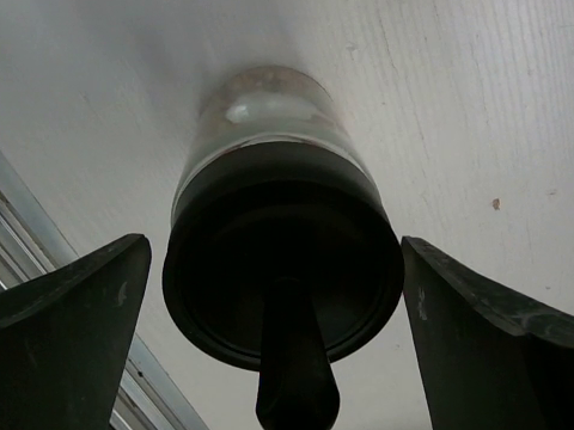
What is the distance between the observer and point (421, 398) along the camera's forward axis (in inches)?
12.27

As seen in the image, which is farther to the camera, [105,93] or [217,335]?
[105,93]

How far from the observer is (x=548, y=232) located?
0.252m

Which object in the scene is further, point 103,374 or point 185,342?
point 185,342

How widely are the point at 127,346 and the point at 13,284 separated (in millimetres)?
152

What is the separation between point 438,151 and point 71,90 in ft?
0.554

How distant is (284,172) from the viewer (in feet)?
0.358

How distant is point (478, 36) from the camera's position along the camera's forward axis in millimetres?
198

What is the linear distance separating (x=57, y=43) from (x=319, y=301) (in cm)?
15.4

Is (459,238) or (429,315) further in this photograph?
(459,238)

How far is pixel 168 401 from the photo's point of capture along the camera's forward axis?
311 millimetres

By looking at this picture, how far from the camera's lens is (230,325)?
12.3 centimetres

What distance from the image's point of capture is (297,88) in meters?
0.188

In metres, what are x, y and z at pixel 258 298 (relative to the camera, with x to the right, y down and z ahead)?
(-0.007, 0.021, 0.119)

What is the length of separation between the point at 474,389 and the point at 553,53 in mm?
175

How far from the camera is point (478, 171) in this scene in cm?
23.1

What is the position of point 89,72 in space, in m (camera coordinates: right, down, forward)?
(-0.084, -0.060, 0.195)

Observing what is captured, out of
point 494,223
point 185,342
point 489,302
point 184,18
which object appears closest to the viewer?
point 489,302

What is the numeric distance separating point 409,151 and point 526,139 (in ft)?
0.189

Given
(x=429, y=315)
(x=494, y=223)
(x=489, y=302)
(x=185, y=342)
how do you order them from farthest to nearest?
(x=185, y=342)
(x=494, y=223)
(x=429, y=315)
(x=489, y=302)

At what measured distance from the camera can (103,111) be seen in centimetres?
20.4

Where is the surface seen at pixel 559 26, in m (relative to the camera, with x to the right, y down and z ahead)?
(0.118, -0.082, 0.198)

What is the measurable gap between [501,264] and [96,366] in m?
0.221
